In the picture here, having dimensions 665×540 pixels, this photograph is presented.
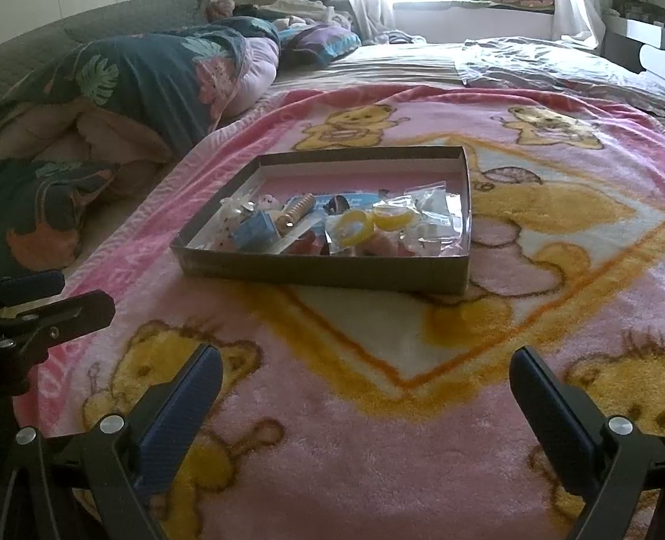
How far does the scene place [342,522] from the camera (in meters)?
0.17

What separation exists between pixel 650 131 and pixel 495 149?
392mm

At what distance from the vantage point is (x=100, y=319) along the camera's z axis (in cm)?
14.4

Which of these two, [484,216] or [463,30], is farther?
[463,30]

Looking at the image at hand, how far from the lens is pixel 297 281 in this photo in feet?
1.07

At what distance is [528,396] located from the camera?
94 millimetres

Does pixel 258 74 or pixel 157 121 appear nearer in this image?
pixel 157 121

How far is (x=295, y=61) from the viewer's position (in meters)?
1.22

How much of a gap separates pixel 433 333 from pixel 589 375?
0.12 m

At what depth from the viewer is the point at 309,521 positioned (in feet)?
0.56

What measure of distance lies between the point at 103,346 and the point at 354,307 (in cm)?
26.4

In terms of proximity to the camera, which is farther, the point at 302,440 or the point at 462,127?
the point at 462,127

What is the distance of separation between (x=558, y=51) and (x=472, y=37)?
136.2 centimetres

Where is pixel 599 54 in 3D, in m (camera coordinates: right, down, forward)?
(1.916, -1.569, 1.681)

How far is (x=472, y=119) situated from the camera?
0.57m

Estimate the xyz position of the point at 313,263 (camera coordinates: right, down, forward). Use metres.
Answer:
(-0.017, -0.006, 0.303)

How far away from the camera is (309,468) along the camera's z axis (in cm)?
19.6
